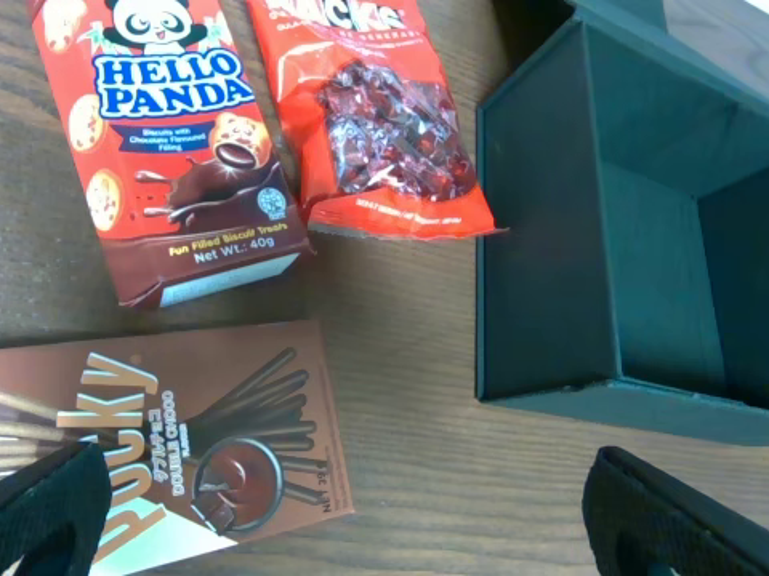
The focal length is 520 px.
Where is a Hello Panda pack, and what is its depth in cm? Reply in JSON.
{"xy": [191, 205], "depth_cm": 18.7}
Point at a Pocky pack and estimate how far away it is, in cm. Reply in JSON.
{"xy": [202, 405], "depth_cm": 18.5}
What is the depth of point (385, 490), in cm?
22.8
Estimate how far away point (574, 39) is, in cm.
25.4
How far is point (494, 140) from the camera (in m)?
0.30
